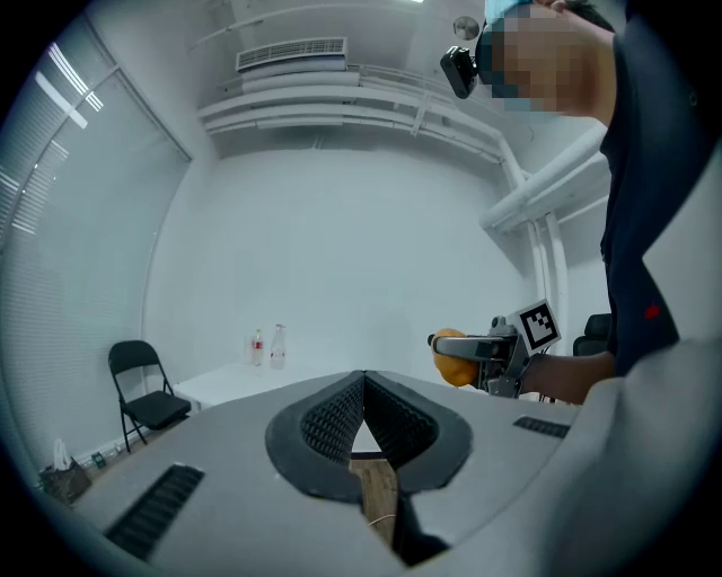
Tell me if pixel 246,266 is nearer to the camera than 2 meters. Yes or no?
yes

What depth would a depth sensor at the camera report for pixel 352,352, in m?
1.11

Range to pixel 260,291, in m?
1.12

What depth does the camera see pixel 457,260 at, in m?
1.30

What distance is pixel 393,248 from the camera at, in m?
1.26

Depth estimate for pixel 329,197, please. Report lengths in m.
1.30

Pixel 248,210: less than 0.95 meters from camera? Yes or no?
no

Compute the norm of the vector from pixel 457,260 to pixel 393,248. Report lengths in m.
0.56

